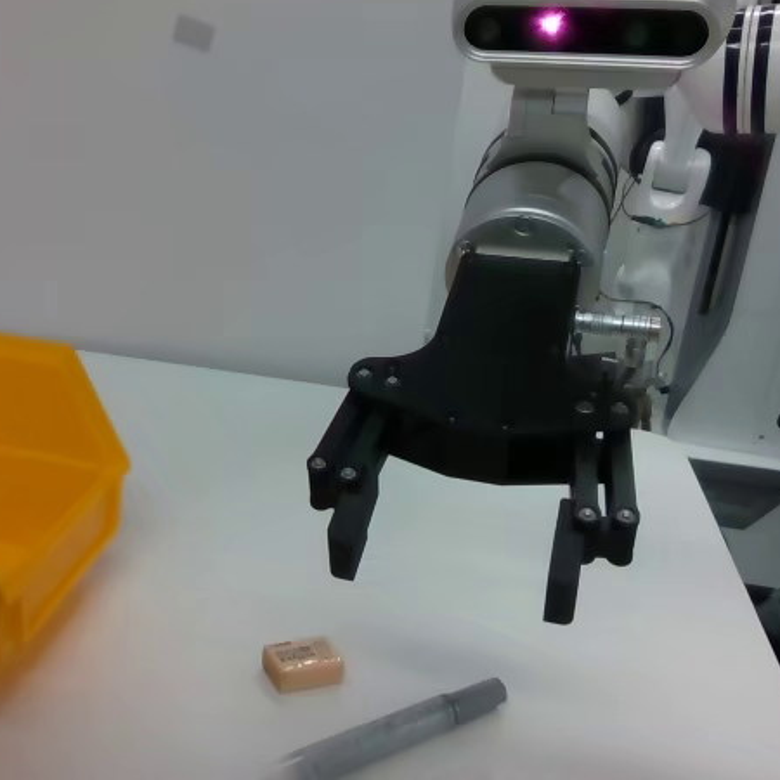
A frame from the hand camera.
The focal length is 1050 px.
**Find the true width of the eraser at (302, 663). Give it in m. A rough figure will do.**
Probably around 0.02 meters.

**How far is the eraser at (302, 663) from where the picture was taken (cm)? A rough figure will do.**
The camera is 48 centimeters from the eraser at (302, 663).

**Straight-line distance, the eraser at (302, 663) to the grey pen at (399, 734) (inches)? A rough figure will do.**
About 2 inches.

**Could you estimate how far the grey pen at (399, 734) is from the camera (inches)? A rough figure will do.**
Maybe 18 inches.

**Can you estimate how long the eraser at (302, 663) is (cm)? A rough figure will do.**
4 centimeters or so.

